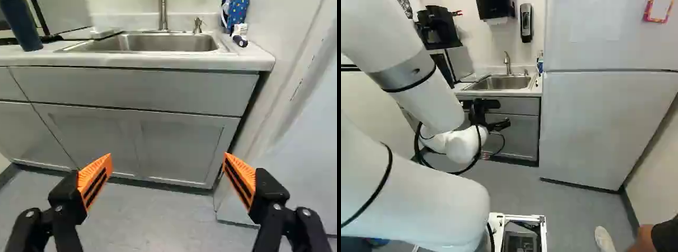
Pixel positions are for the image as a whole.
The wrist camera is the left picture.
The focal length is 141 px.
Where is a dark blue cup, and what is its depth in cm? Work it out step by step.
Location: (21, 25)
Edges: (11, 28), (31, 18)
Apparent size = sqrt((31 - 11)**2 + (28 - 18)**2) = 22 px
Actual size ~ 7.9 cm
Distance from the camera = focal length * actual size / apparent size = 141 * 7.9 / 22 = 50.6 cm
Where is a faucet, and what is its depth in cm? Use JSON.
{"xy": [164, 5], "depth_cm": 73.1}
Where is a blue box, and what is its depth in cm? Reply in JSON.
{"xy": [238, 13], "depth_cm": 66.0}
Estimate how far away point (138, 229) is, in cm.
79.1
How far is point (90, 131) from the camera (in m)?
0.719
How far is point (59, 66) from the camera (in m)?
0.505
